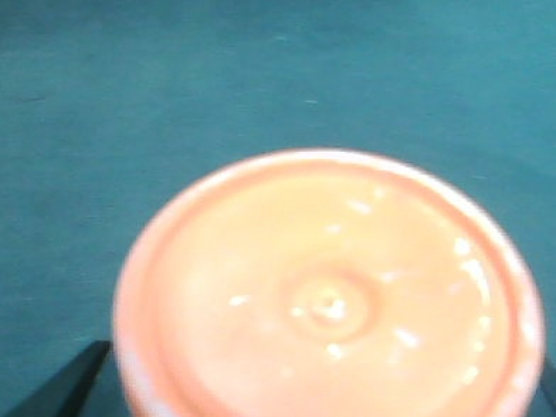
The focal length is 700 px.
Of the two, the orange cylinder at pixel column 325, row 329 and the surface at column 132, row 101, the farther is the surface at column 132, row 101.
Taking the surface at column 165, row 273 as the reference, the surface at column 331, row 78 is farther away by 0.582 meters.
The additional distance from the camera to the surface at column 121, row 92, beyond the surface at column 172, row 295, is 0.560 meters.
